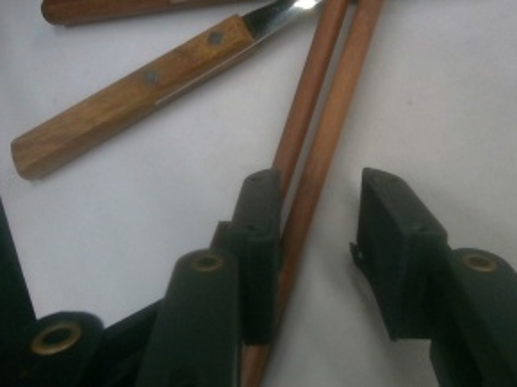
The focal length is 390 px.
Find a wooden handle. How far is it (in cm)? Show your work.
Location: (97, 118)
Endpoints: (16, 165), (246, 32)
Span in pixels = sqrt((246 - 16)^2 + (165 - 32)^2) = 266 px
Physical span: about 9.5 cm
Distance = focal length * physical span / span in pixels = 390 * 9.5 / 266 = 13.9 cm
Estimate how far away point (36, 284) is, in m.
0.135
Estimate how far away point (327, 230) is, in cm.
11.7
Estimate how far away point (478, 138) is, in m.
0.115
